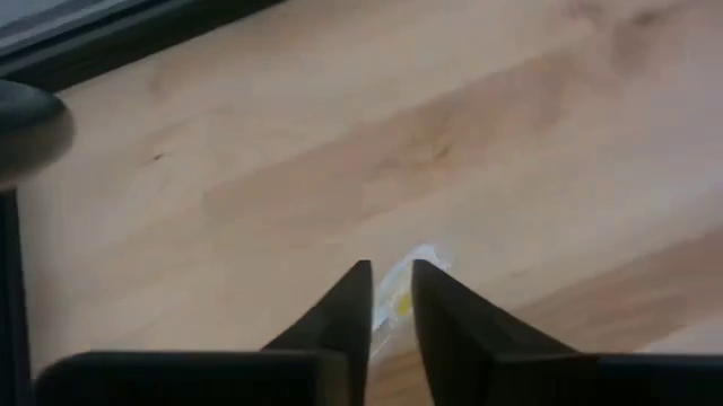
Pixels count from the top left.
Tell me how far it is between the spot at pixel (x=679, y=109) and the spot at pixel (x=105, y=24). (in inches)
roughly 11.1 in
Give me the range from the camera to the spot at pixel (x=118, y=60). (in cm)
roughly 19.7 cm
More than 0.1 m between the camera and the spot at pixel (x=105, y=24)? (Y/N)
Y
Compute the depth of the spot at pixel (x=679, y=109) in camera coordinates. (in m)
roughly 0.161 m
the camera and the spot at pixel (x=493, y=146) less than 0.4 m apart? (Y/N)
Y
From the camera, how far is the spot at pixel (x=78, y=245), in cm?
roughly 16.8 cm
